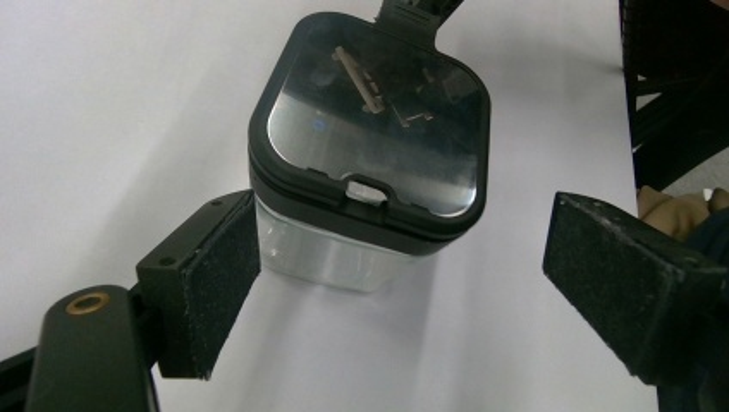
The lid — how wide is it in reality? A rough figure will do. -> roughly 7 centimeters
